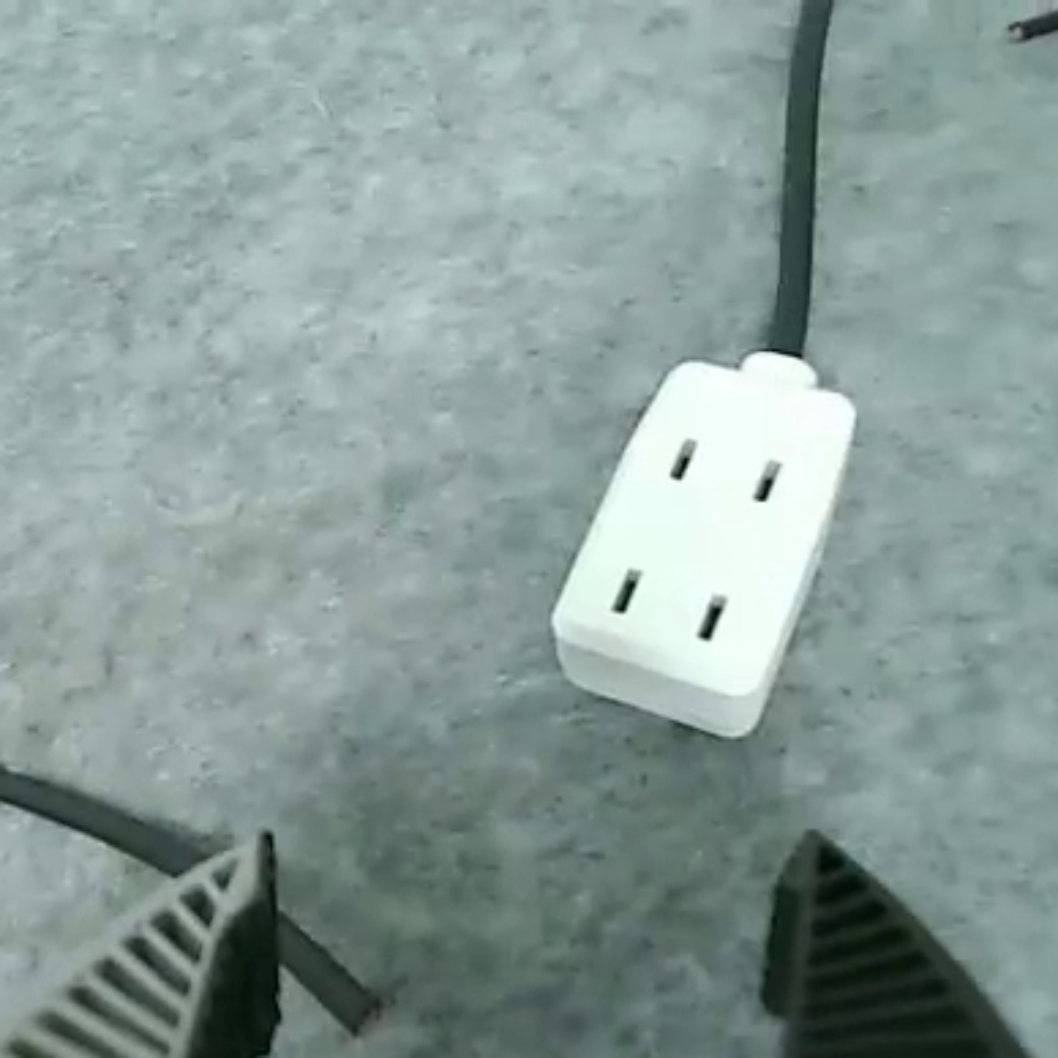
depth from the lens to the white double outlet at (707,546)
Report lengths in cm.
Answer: 15.1
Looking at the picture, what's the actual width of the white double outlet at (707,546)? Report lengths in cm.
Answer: 2.7
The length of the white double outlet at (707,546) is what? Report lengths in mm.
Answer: 50
